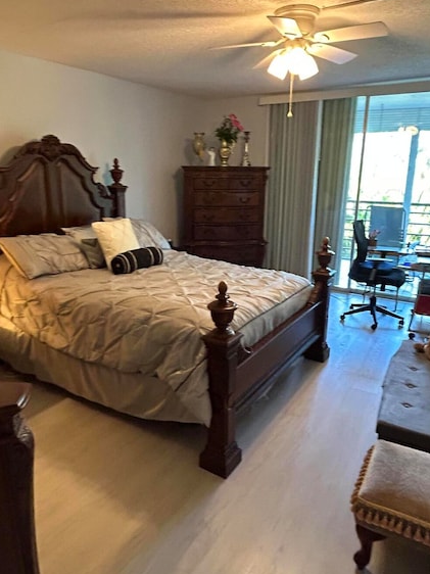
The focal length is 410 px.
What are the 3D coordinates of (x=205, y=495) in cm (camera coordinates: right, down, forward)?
(-4, 100, 198)

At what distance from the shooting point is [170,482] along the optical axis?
81.2 inches

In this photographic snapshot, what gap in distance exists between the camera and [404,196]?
503 cm

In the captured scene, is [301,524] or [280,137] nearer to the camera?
[301,524]

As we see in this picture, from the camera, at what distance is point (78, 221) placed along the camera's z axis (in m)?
3.71

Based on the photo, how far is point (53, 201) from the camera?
349 cm

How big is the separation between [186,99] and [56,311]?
3.39m

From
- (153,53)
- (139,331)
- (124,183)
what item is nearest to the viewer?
(139,331)

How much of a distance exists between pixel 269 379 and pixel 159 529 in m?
1.10

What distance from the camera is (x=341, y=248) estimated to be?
523cm

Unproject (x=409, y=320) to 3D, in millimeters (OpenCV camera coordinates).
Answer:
(2056, 345, 4348)

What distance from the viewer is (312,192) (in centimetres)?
486

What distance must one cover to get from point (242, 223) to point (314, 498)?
10.8 ft

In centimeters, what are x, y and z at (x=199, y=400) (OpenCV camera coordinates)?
(-8, 58, 208)

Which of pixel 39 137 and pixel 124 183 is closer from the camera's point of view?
pixel 39 137

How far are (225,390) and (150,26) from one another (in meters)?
2.17

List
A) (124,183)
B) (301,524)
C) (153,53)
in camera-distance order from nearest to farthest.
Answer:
(301,524) < (153,53) < (124,183)

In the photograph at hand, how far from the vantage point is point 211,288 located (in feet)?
9.27

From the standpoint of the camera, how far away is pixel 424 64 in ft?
11.1

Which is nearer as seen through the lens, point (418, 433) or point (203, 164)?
point (418, 433)

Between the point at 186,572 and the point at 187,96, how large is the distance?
4.73m

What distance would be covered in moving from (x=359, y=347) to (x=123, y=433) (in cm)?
221

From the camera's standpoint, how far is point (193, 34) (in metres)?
2.56
